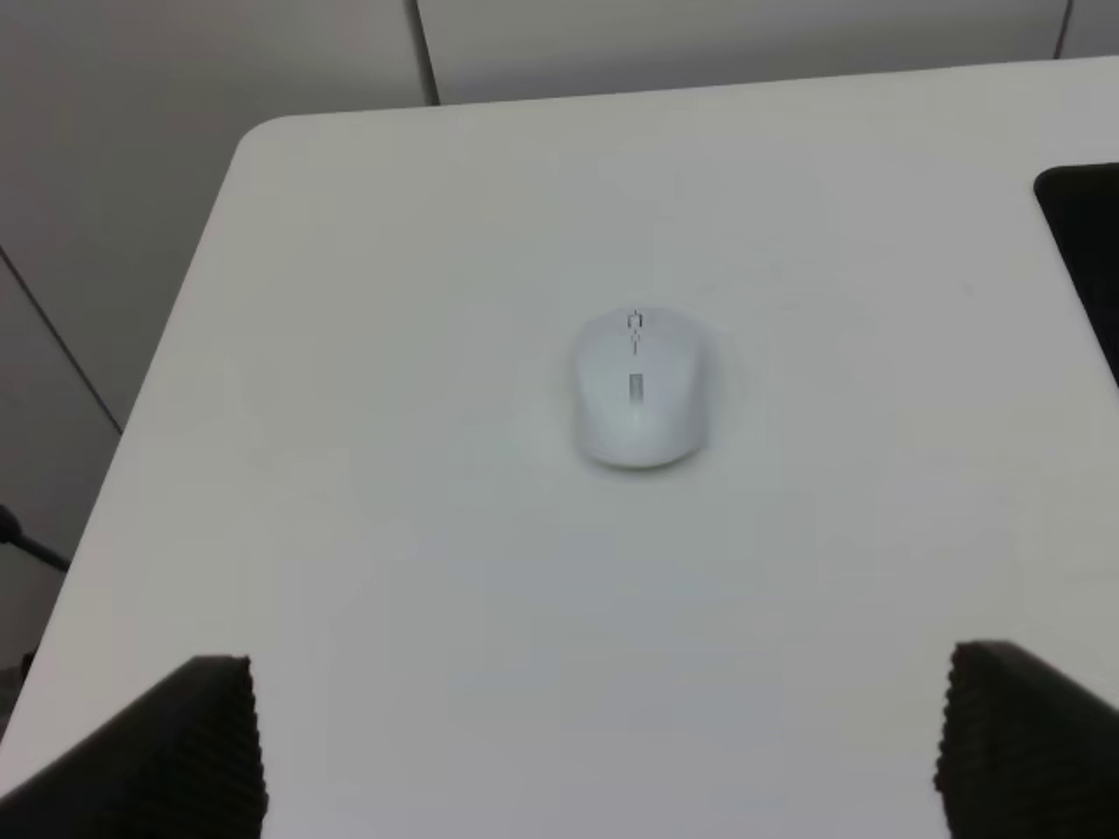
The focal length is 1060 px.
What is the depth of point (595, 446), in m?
0.443
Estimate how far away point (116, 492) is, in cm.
44.4
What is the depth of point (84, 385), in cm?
83.4
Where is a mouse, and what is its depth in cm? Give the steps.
Pixel: (639, 366)
Opposite edges: (574, 389), (705, 386)
Size in the image = sqrt((705 - 574)**2 + (389 - 386)**2) = 131 px
True size ~ 5.7 cm
Depth = focal length * true size / size in the image = 1060 * 5.7 / 131 = 46.1 cm
